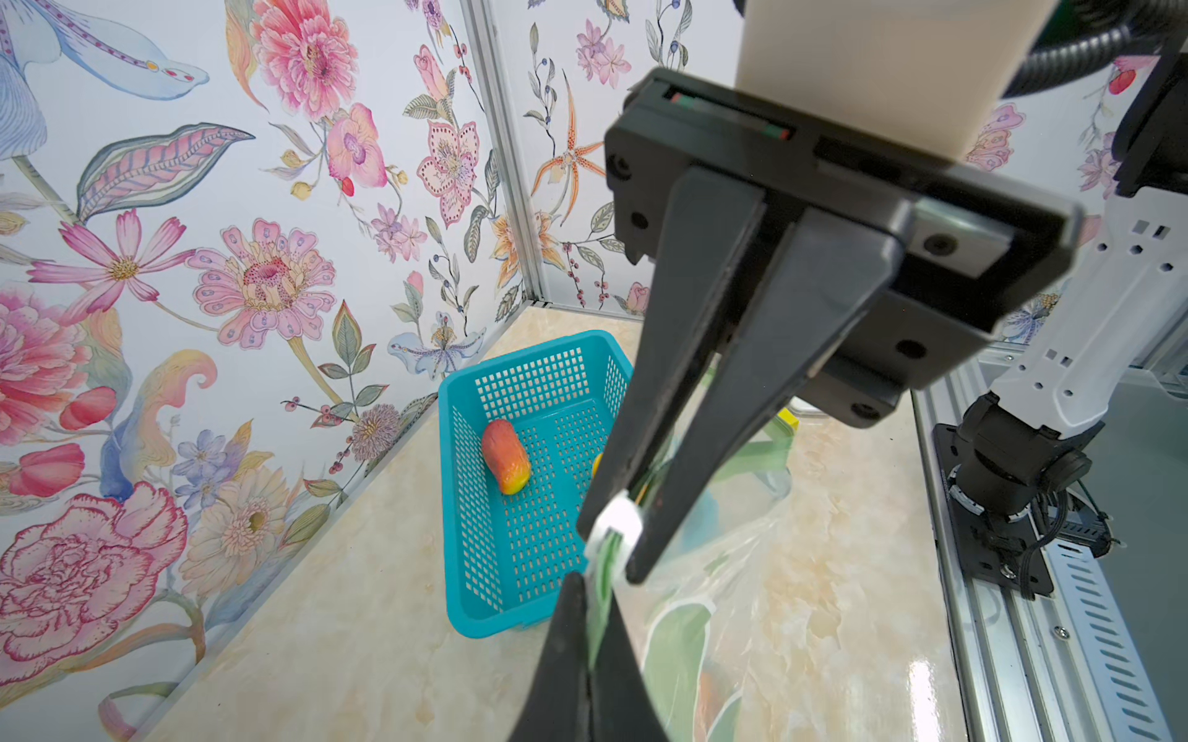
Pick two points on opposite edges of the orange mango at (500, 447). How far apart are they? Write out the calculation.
Physical size ≈ 10.3 cm
Opposite edges: (489, 424), (522, 489)
Size in the image = sqrt((522 - 489)^2 + (489 - 424)^2) = 73 px
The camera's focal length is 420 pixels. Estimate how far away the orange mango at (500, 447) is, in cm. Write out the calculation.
Depth = focal length * physical size / size in the image = 420 * 10.3 / 73 = 59.3 cm
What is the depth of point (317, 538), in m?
0.577
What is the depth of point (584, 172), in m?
0.792
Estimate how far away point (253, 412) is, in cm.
48.9
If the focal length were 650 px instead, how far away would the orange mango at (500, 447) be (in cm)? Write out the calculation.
Depth = focal length * physical size / size in the image = 650 * 10.3 / 73 = 91.7 cm
